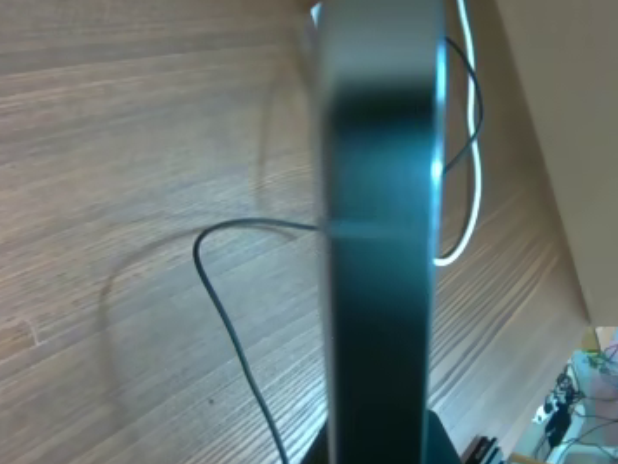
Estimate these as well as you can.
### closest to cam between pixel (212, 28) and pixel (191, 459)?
pixel (191, 459)

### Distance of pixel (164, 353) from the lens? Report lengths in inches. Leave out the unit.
16.3

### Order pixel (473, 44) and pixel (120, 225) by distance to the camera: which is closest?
pixel (120, 225)

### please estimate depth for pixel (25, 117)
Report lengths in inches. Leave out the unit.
14.9

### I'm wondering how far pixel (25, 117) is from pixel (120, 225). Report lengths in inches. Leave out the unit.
3.4

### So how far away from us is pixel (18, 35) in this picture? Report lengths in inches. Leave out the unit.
15.1

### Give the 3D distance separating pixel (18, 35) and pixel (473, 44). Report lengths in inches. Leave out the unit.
22.6

